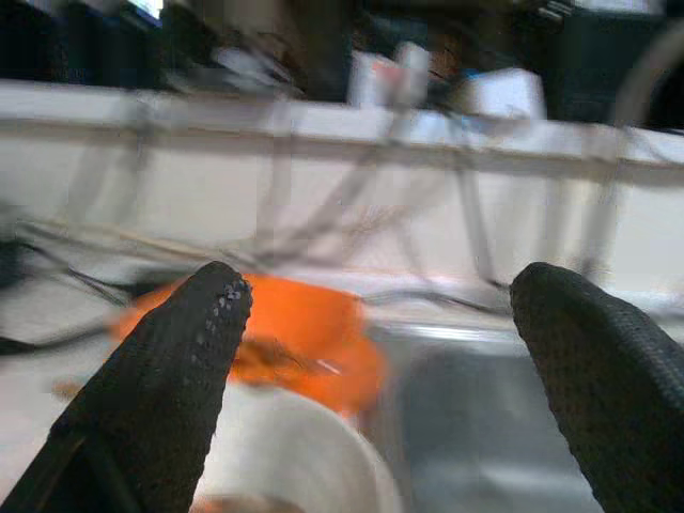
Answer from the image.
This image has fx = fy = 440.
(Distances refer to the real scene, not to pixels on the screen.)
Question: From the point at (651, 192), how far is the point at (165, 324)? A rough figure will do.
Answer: Just about 607 mm.

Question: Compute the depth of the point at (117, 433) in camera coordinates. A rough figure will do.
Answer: The point at (117, 433) sits about 56 mm away.

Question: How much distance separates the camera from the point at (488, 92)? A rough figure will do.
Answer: 436 mm from the camera.

